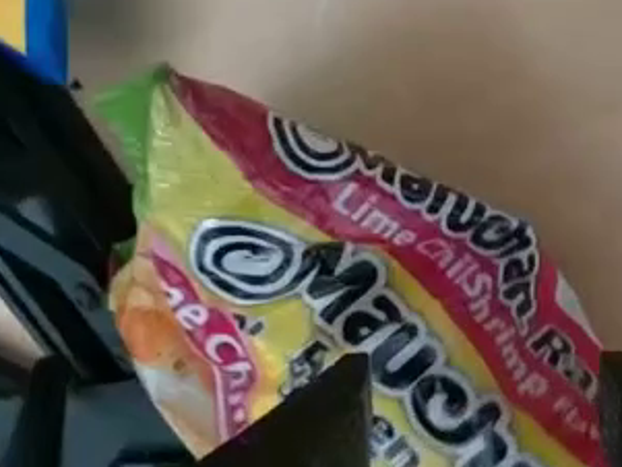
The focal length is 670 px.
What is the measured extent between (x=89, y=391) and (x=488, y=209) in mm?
172

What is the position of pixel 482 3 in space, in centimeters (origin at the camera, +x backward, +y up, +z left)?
(-11.4, 4.0, -3.0)

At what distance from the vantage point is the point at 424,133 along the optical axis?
0.135m

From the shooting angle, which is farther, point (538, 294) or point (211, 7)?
point (211, 7)

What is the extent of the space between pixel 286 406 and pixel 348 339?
0.100 ft

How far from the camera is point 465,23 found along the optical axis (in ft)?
0.385

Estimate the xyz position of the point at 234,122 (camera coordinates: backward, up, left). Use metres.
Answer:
(-0.114, 0.018, 0.012)

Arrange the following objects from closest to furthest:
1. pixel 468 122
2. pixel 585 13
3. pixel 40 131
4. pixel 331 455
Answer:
pixel 331 455 → pixel 585 13 → pixel 468 122 → pixel 40 131

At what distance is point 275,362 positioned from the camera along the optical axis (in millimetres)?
120

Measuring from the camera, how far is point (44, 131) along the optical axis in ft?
0.671

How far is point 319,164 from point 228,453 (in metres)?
0.053

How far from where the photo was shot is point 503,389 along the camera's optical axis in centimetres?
10.9

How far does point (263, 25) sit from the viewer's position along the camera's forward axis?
0.144m

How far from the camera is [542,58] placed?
0.112 metres

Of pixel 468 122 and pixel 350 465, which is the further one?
pixel 468 122

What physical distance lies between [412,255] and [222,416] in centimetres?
5.0

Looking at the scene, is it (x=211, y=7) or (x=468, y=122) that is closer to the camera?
(x=468, y=122)

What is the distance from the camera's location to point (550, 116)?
0.117 meters

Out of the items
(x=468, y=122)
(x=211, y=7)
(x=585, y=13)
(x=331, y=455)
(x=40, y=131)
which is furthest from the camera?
(x=40, y=131)

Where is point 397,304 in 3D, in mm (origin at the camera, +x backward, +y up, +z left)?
(-111, -12, -15)

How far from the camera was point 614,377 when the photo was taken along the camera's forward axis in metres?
0.091

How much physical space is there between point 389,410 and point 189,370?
0.137 feet

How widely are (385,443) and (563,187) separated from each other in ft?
0.190
